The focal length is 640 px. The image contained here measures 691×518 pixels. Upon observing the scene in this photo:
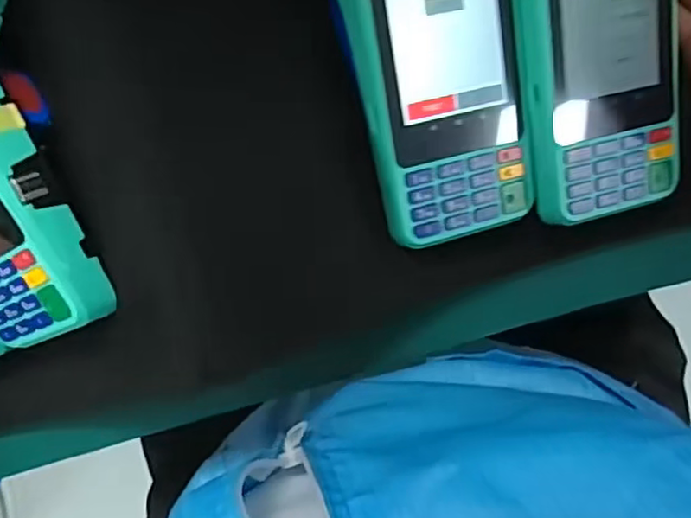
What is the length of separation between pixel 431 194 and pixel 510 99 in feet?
0.193

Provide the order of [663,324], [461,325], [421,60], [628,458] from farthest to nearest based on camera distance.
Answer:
1. [663,324]
2. [461,325]
3. [421,60]
4. [628,458]

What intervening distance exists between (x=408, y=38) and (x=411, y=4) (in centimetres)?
1.4

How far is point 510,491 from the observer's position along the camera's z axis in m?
0.205

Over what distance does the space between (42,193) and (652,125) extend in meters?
0.274

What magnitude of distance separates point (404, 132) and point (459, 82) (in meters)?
0.034

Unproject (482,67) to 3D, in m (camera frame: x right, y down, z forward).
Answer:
(0.062, -0.087, 0.286)

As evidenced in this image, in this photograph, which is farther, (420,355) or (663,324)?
(663,324)

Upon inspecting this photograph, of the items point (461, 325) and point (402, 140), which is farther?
point (461, 325)

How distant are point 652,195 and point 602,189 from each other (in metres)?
0.032

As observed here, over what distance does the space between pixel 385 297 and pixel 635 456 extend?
6.29 inches

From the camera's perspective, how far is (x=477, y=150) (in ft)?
0.970

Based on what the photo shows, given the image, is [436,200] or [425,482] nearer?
[425,482]

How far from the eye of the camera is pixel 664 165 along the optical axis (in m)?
0.311

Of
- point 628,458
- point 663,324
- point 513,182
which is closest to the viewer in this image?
point 628,458

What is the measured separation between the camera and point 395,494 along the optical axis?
0.215 m

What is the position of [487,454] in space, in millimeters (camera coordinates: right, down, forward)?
(50, 68, 223)

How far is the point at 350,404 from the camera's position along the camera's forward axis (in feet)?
0.983

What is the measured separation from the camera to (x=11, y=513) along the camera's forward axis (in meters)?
1.143

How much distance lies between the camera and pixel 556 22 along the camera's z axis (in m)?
0.274

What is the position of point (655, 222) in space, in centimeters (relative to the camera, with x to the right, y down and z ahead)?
(16.5, -1.9, 33.4)

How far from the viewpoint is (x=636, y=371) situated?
0.473m

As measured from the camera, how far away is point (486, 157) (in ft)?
0.974
